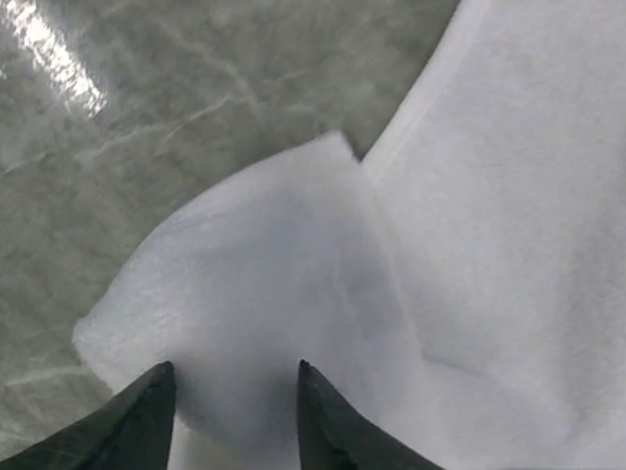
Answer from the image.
how far sideways is the white towel seen at (522, 209) from the tool tip
I need it in cm. Round it. Digits only. Positive means right.
8
How far does the hand have to reach forward to get level with the white towel seen at (522, 209), in cm? Round it. Digits only.
5
